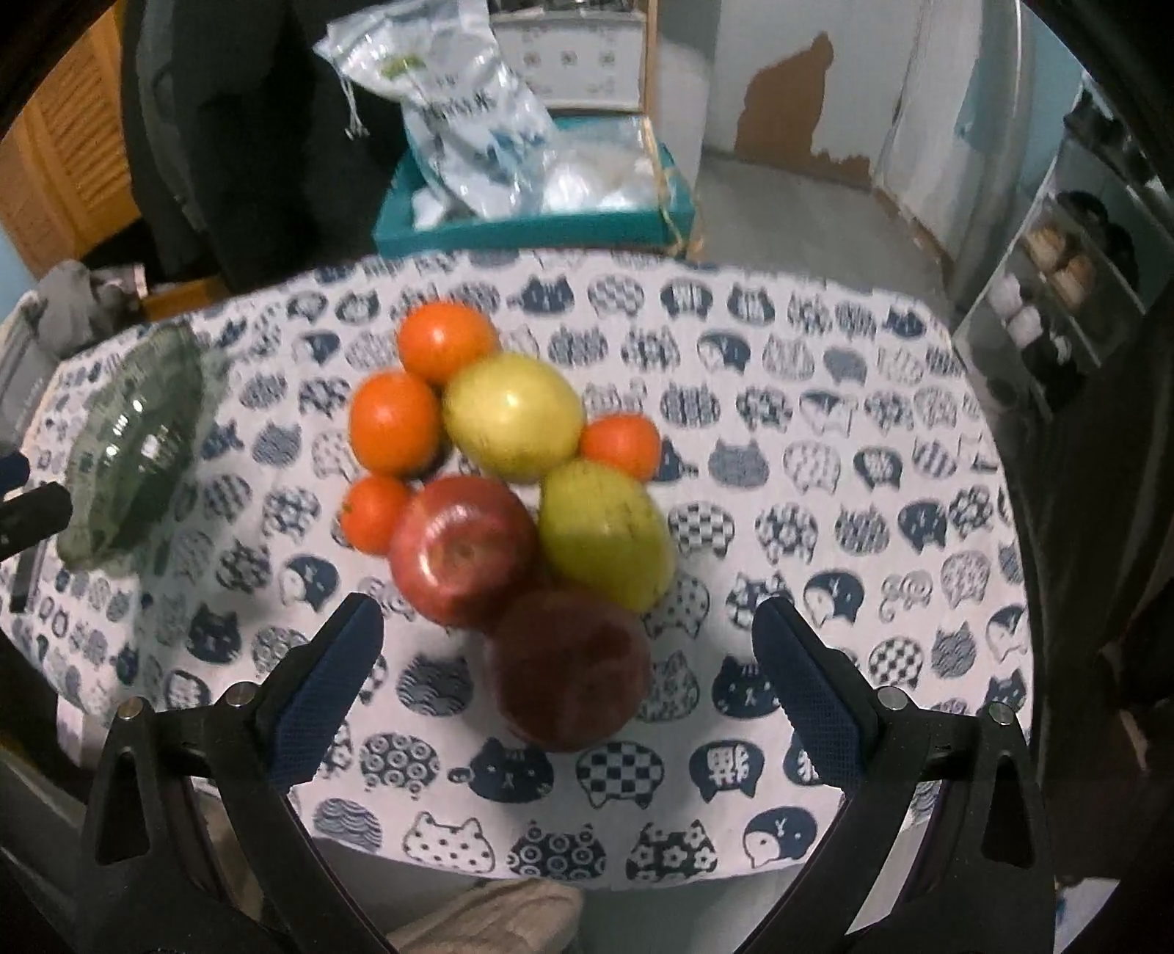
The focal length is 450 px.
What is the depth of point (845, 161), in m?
1.118
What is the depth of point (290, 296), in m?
0.320
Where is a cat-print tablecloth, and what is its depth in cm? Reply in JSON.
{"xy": [844, 456], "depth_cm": 26.5}
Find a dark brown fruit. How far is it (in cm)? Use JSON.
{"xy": [569, 665], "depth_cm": 15.2}
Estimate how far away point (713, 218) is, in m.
1.016
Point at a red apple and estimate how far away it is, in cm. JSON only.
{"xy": [463, 551], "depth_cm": 18.8}
